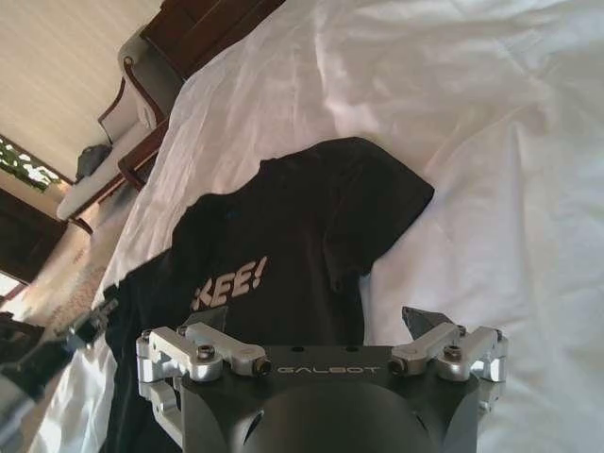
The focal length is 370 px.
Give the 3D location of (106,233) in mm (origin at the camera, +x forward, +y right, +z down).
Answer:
(3435, -1795, 35)

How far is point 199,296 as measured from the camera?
0.559m

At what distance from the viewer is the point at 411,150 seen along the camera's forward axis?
0.451m

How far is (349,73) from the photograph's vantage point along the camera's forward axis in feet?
2.131

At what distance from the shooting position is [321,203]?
51.1cm

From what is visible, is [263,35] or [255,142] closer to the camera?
[255,142]

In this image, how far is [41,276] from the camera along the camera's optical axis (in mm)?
4094

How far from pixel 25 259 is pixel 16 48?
7.504 ft

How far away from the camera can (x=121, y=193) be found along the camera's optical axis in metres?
3.897

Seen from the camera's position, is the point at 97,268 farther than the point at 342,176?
Yes

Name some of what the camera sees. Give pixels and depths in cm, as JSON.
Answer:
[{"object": "shirt", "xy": [284, 236], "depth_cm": 51.3}]

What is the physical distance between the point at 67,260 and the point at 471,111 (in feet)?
13.999

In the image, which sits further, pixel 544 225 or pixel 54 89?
pixel 54 89

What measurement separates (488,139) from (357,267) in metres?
0.189

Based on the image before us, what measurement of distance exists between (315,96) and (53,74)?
12.262 feet

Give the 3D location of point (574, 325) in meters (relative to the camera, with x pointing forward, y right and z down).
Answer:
(0.250, 0.188, 0.065)

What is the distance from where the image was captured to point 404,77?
1.787 feet

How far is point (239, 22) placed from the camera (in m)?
2.737
